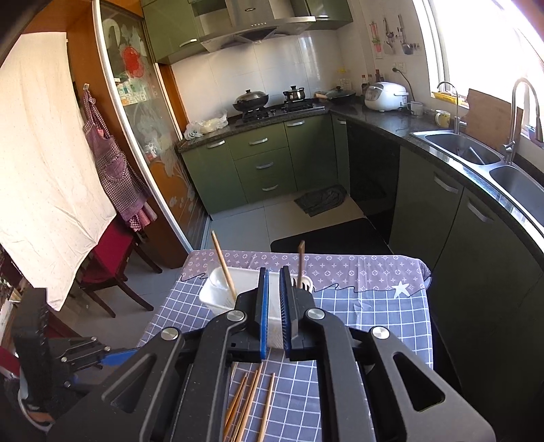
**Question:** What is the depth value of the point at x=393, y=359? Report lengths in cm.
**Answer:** 5.3 cm

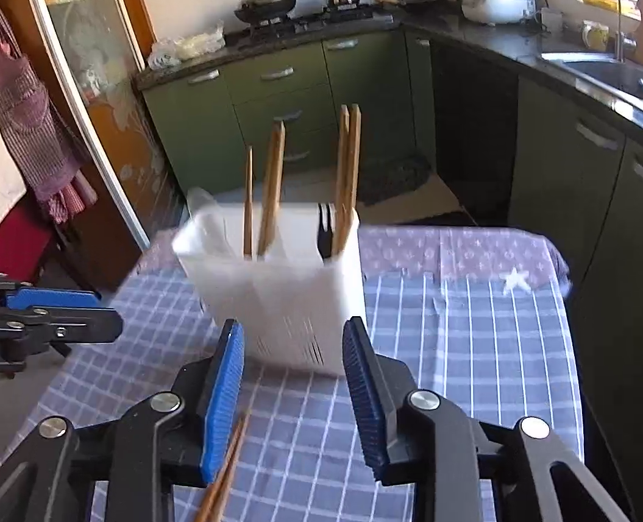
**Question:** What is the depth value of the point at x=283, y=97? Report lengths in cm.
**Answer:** 162.4 cm

